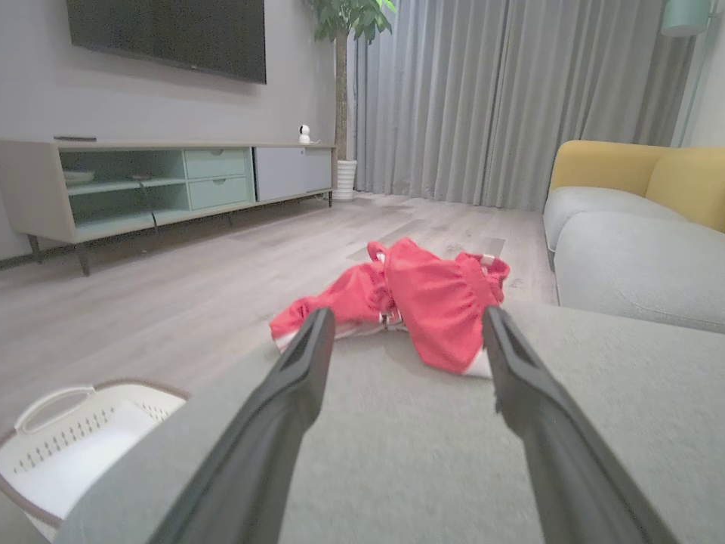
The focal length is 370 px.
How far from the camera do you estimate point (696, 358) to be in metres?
0.34

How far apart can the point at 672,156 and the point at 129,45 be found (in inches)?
115.87

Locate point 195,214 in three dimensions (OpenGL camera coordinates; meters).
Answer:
(-0.836, 0.286, -1.979)

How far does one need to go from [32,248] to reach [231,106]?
1.40m

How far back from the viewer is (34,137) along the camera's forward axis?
64.65 inches

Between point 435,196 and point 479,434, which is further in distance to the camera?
point 435,196

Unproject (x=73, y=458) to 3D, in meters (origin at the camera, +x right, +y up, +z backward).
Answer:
(-0.465, -0.301, -0.617)

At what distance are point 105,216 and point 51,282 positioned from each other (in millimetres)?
375

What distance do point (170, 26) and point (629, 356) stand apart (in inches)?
96.19

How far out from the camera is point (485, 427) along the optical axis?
26.8 centimetres

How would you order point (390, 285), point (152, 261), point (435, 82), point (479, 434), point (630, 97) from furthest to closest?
point (435, 82), point (630, 97), point (152, 261), point (390, 285), point (479, 434)

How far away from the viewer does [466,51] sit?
3.44 meters

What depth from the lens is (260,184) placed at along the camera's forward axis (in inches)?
92.95

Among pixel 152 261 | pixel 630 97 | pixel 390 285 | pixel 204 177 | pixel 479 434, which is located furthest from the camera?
pixel 630 97

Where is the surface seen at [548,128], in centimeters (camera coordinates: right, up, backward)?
(174.7, 135.2, -332.7)

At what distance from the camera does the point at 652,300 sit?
0.60 m

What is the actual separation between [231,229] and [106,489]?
7.403 ft

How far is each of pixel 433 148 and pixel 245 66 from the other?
6.557 feet

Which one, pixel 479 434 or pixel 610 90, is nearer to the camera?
pixel 479 434

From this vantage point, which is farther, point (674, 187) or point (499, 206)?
point (499, 206)

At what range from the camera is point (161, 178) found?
6.256ft

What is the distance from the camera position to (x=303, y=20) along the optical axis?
2.99 meters

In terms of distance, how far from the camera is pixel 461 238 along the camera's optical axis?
2.35m
